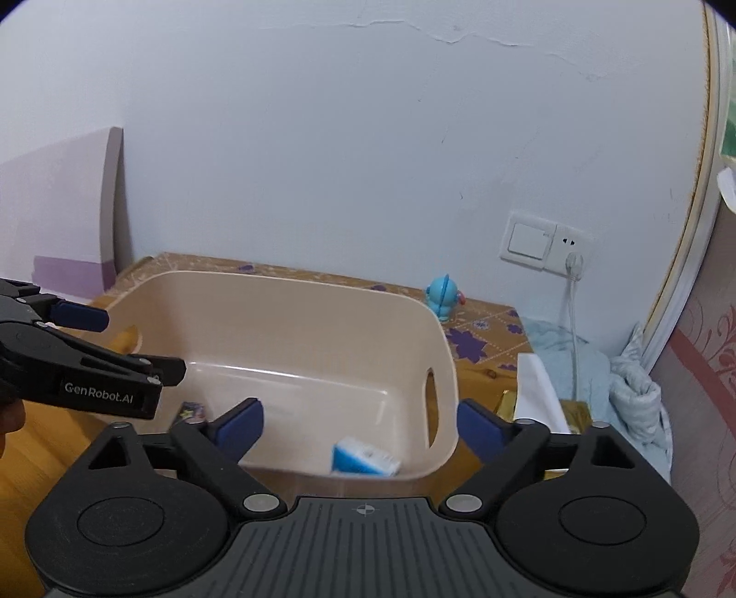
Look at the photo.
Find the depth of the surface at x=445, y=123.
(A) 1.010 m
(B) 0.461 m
(B)
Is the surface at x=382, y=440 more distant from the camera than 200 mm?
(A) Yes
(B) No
(A)
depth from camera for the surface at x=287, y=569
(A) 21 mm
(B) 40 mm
(B)
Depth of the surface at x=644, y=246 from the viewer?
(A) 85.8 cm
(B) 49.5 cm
(B)
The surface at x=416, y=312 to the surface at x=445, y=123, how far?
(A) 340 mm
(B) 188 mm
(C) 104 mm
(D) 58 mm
(A)
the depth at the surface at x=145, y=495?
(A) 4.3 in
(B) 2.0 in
(B)
